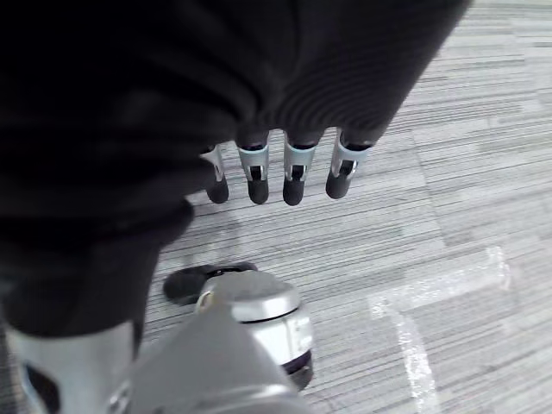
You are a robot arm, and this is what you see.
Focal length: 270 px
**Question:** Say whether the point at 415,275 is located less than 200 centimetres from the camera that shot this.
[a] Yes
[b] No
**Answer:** a

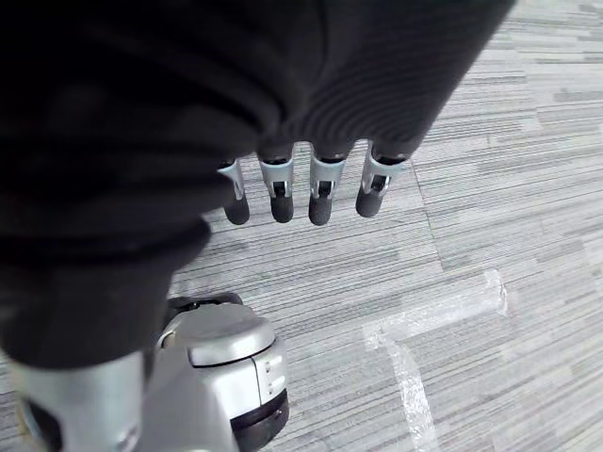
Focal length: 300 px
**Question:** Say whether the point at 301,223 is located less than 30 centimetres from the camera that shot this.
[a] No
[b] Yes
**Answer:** a

